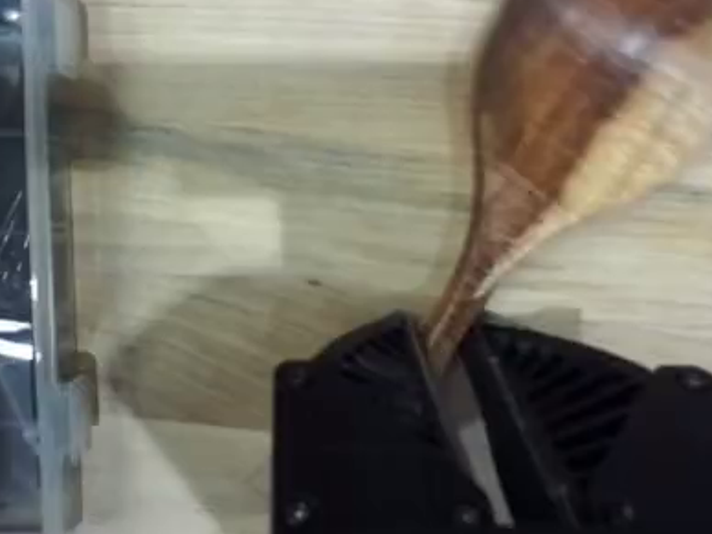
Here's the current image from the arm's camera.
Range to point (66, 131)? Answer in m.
~0.190 metres

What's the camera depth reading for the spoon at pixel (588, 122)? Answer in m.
~0.200 metres

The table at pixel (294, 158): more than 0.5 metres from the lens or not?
no

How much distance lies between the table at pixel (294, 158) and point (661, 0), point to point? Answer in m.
~0.111 metres

